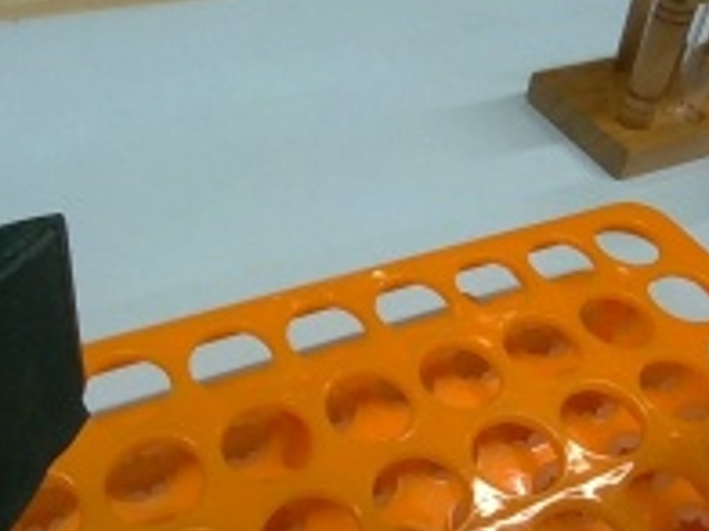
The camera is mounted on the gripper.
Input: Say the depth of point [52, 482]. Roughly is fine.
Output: 151 millimetres
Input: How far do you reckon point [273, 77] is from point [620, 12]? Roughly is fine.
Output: 219 millimetres
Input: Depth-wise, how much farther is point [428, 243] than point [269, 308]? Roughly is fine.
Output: 97 millimetres
